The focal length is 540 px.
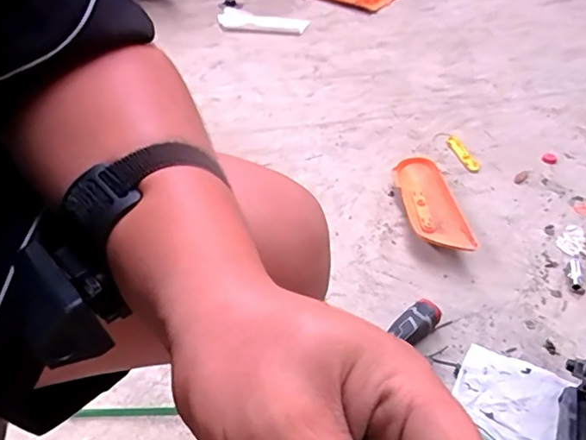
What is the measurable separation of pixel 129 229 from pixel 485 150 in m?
1.36

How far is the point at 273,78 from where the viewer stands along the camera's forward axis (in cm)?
182.3

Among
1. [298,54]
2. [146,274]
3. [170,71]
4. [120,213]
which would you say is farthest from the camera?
[298,54]

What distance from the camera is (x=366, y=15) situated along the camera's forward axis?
2148 millimetres

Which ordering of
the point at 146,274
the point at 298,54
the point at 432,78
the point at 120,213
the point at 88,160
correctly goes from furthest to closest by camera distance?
the point at 298,54 > the point at 432,78 > the point at 88,160 > the point at 120,213 > the point at 146,274

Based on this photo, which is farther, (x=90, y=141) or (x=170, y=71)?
(x=170, y=71)

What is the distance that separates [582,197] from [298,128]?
2.506 feet

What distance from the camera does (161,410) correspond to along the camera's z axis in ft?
2.80

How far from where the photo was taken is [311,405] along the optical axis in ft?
0.49

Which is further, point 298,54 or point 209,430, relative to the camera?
point 298,54

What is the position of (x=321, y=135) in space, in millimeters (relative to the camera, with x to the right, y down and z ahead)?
(80, -222, 1484)

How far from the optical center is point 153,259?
0.738 ft

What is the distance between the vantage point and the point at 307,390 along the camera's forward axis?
0.494 feet

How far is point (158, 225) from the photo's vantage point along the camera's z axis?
0.780 feet

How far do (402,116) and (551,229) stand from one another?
0.59 m

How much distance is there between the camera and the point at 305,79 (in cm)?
182.2

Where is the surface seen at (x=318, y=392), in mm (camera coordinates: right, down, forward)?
(7, 50, 152)

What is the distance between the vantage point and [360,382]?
6.07 inches

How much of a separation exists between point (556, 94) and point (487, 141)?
1.639 feet

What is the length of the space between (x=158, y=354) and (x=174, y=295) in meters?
0.22

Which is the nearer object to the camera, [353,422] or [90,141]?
[353,422]

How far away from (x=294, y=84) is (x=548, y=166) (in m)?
0.82

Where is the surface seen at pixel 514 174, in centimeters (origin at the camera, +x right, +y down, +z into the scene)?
(56.5, -11.4, 135.7)
